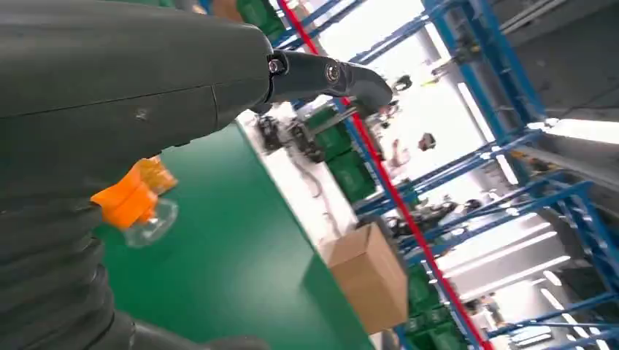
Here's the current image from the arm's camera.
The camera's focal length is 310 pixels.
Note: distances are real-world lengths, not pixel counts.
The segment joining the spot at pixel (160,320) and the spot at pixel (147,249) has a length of 0.087 metres.
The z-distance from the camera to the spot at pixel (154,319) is 0.351 metres.
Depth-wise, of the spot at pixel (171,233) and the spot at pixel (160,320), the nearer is the spot at pixel (160,320).
